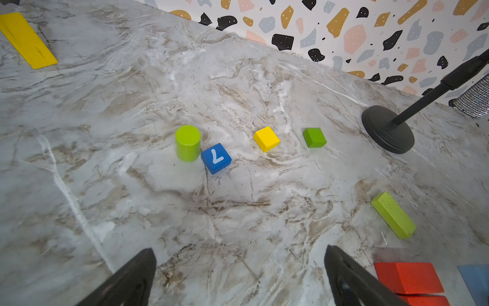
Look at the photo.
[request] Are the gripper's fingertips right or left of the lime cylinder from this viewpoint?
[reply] Right.
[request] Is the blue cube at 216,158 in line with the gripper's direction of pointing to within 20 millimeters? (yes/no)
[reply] No.
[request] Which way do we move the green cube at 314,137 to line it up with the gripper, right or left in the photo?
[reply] Left.
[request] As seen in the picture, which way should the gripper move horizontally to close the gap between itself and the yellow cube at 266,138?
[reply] Right.
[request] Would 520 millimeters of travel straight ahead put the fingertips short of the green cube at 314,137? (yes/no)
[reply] No.
